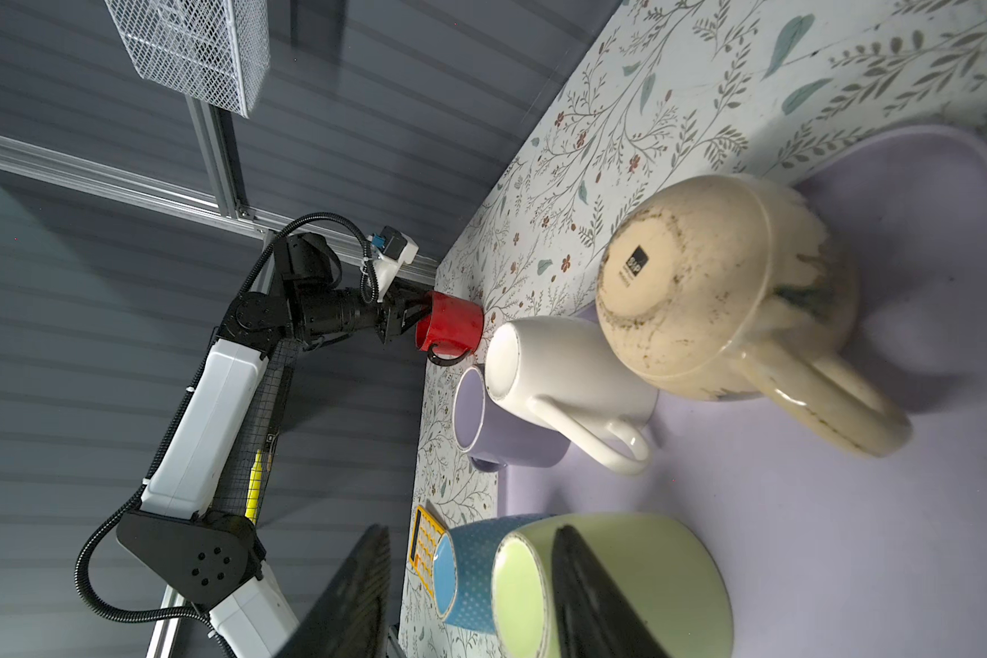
Prompt: With +z pointing forward from the camera, does the beige mug seen at <729, 277> have the greater z coordinate compared with the white mug seen at <556, 375>?
A) no
B) yes
Response: A

Prompt: Suppose a person claims the beige mug seen at <729, 277> is farther from the lens than the blue mug seen at <463, 563>. Is that person right or wrong?
A) right
B) wrong
Response: B

Prompt: In the image, which direction should the white mug seen at <556, 375> be nudged to increase its distance from the beige mug seen at <729, 277>, left or right?
A) left
B) right
Response: A

Prompt: If this photo were turned upside down, would the green mug seen at <657, 563> show up to the right or left of the blue mug seen at <463, 563>?
A) right
B) left
Response: B

Prompt: Which side edge of the image, right or left, would the tray seen at <871, 556> reach if pushed sideways along the longest route out?
A) right
B) left
Response: B

Prompt: Holding the beige mug seen at <729, 277> still, which way must the gripper be shifted, right or left as the camera sees it, to end up at the beige mug seen at <729, 277>?
A) left
B) right
Response: B

